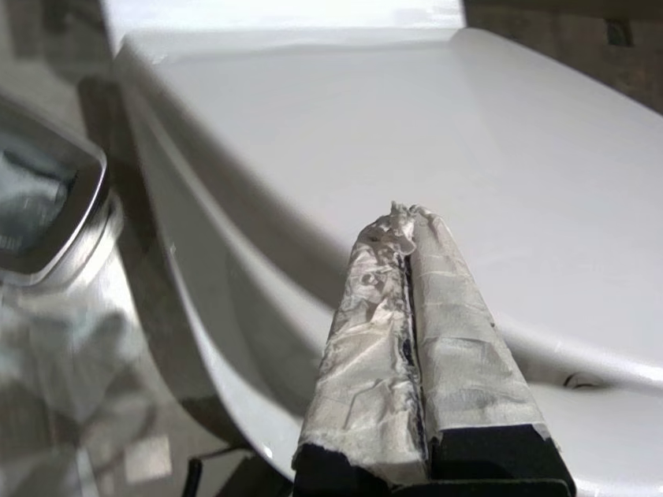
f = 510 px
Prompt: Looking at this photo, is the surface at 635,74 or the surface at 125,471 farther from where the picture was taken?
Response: surface at 635,74

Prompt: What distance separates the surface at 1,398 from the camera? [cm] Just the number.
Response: 76.3

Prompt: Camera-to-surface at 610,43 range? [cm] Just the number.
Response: 129.7

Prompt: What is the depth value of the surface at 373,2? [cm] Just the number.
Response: 57.0

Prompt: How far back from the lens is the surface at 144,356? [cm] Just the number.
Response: 84.5

